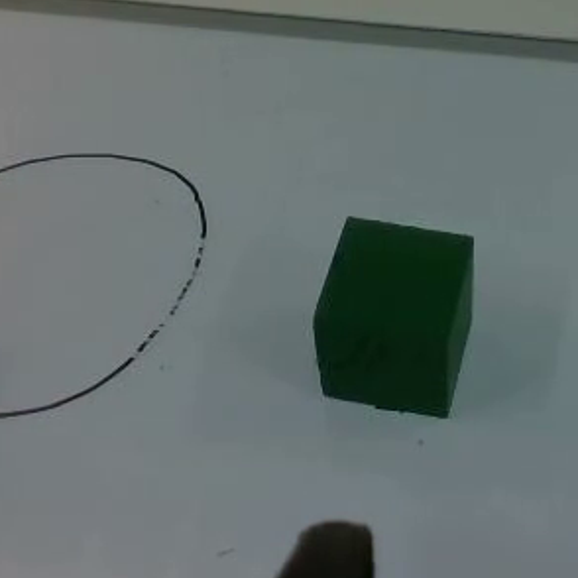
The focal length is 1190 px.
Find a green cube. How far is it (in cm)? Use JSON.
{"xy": [394, 305], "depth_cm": 40.8}
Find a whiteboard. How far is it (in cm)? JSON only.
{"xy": [61, 561], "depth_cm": 40.4}
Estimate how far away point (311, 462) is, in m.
0.426
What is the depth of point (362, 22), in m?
0.595
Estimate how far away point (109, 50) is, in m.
0.586
